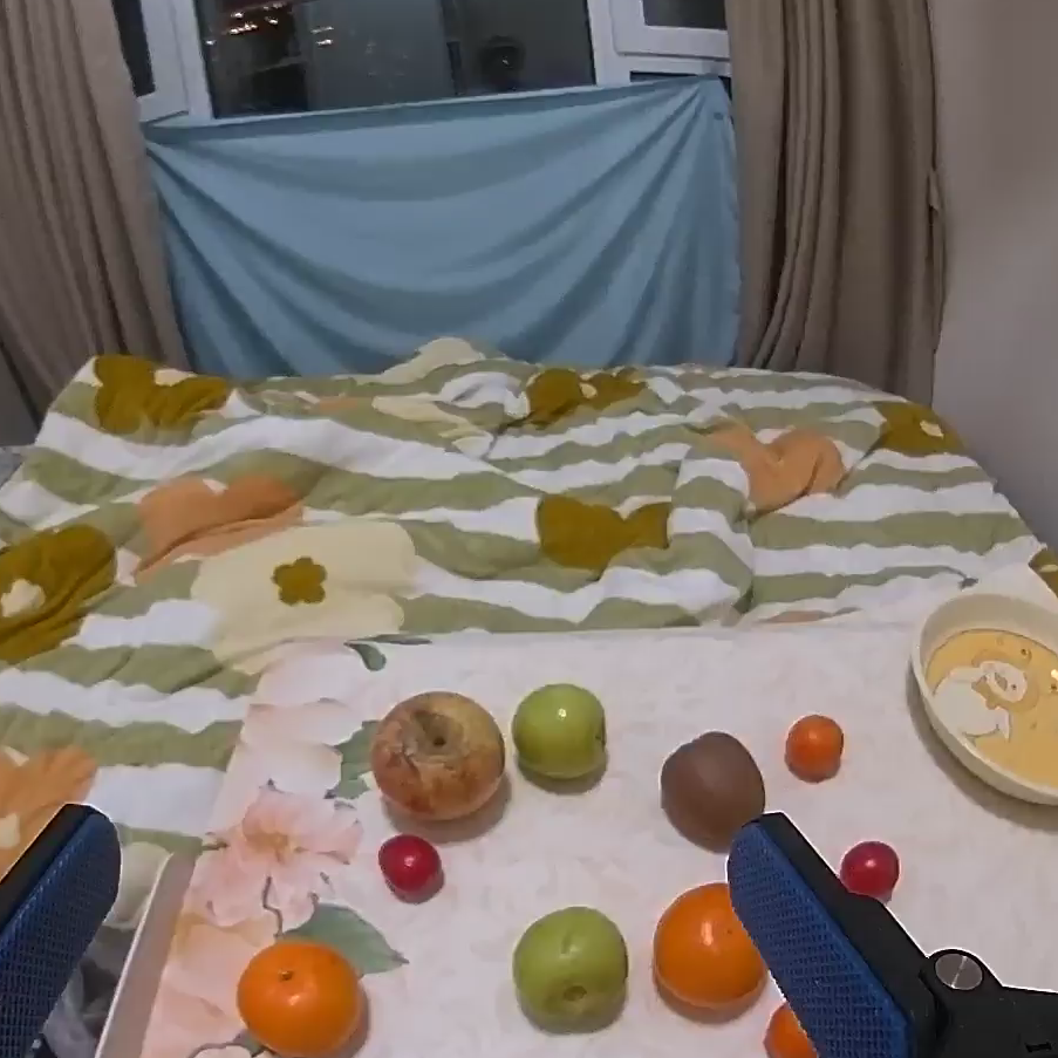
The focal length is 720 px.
(1) If the picture stays fixed, which way must the frame move to put the kiwi in the centre, right or left?
Solution: right
(2) If something were placed exactly halfway between the red plum and the kiwi, would it appear to the right of the red plum?
Solution: yes
(3) If a reach ended at the red plum instead of the small orange seen at column 814, row 746, which way must the arm go to fix it, left or right?
Solution: right
(4) A vertical line sweeps across the photo from right to left. Which does it reach last, the small orange seen at column 814, row 746 or the green apple seen at column 559, row 731?
Solution: the green apple
